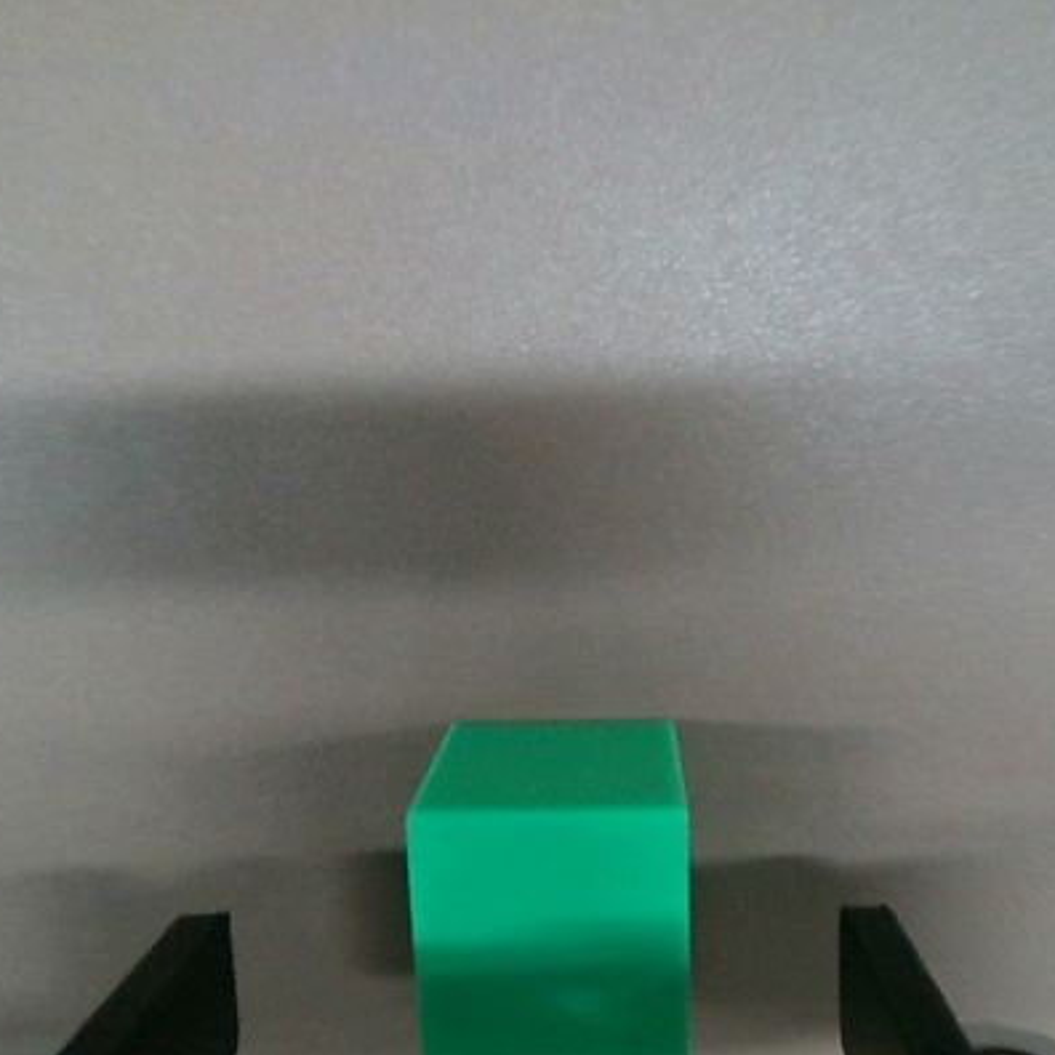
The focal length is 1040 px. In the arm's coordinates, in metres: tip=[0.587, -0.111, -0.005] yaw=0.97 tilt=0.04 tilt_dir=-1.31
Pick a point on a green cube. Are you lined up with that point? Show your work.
Green cube: pixel (550, 827)
Going straight down, the gripper lands at: (538, 928)
Offset right in the picture ≈ 0.005 m
Offset up in the picture ≈ 0.030 m
Picture right, in the arm's axes = (cos(yaw), sin(yaw)) = (cos(0.97), sin(0.97)) = (0.565, 0.825)
Picture up, in the arm's axes = (-sin(yaw), cos(yaw)) = (-0.825, 0.565)
Move = offset right × picture right + offset up × picture up = 0.005 × (0.565, 0.825) + 0.030 × (-0.825, 0.565) = (-0.022, 0.021) m
New position = tip + move = (0.587, -0.111) + (-0.022, 0.021) = (0.565, -0.090) m
Distance to move = √((-0.022)² + 0.021²) = 0.030 m
Lined up (within 0.02 m)? 0.030 ≥ 0.02, so no
